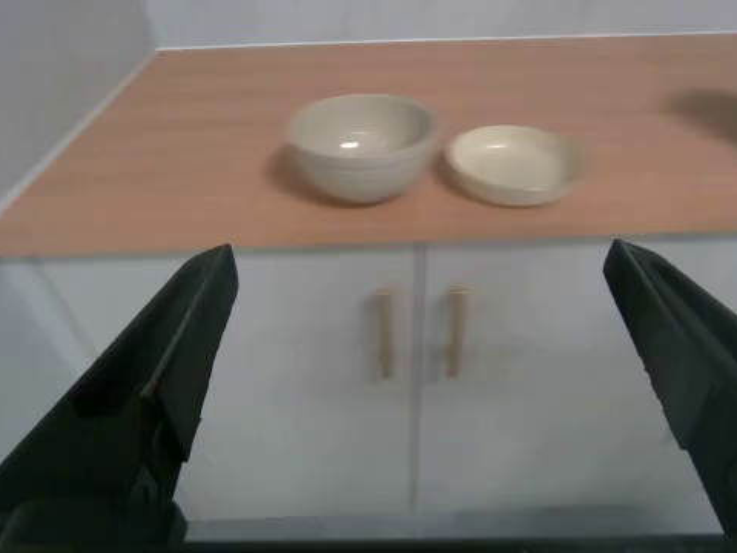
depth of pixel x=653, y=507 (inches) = 36.0
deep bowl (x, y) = x=363, y=145
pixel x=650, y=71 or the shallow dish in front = shallow dish
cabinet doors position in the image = x=412, y=346
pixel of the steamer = not in the image
